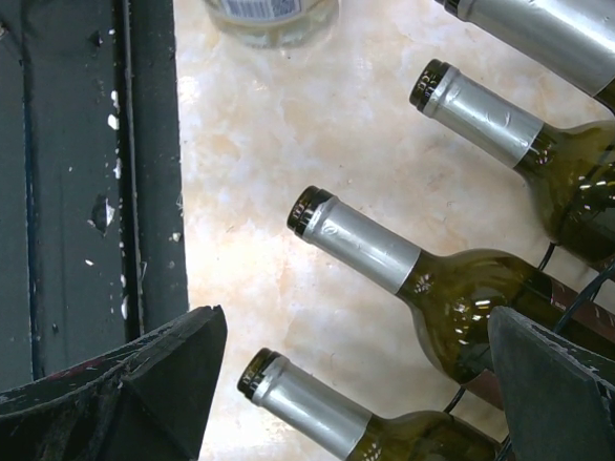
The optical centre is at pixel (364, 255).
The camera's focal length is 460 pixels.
Determine where the wine bottle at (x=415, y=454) lies with respect to the gripper's fingertips, reporting x, y, z in inches with camera axes x forward, y left, z up.
Answer: (3.1, -1.2, -3.1)
